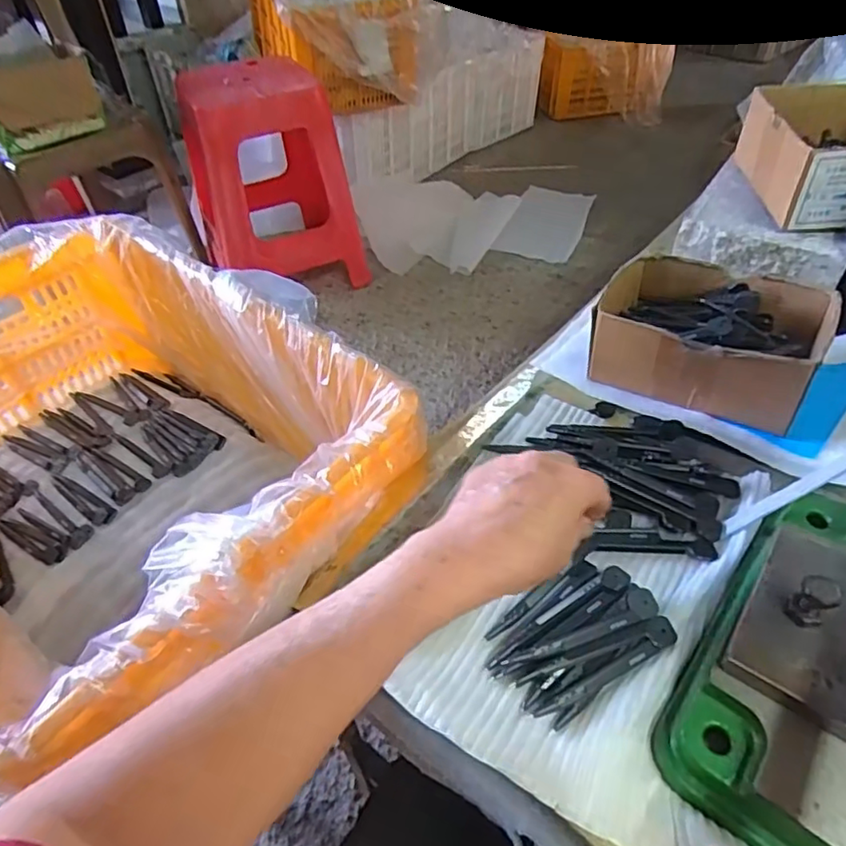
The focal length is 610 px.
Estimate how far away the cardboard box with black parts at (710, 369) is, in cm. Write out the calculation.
Opposite edges: (596, 302), (820, 365)
Real size ≈ 19.1 cm
Size in the image = √((820 - 596)² + (365 - 302)²) = 233 px
Depth = focal length · real size / size in the image = 610 · 19.1 / 233 = 50.0 cm
